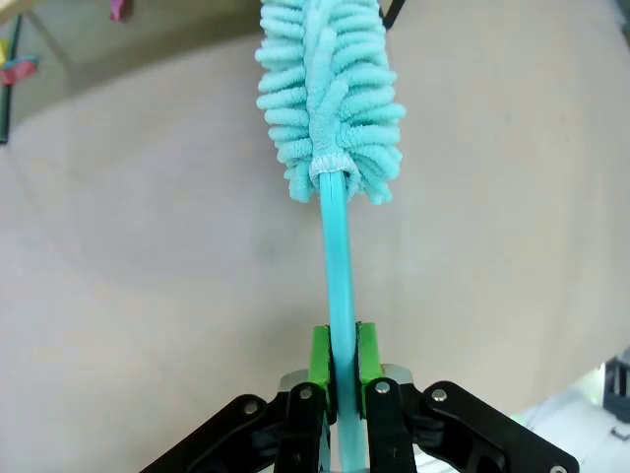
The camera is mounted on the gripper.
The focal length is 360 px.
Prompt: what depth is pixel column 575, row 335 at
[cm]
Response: Roughly 31.4 centimeters

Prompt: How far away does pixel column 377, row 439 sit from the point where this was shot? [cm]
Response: Roughly 8.3 centimeters

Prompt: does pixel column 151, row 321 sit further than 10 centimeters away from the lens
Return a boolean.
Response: True

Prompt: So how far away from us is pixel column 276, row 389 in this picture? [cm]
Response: Roughly 28.3 centimeters

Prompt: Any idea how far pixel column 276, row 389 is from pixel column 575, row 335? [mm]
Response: Roughly 320 millimeters

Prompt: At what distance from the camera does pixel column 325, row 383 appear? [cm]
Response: Roughly 11.1 centimeters

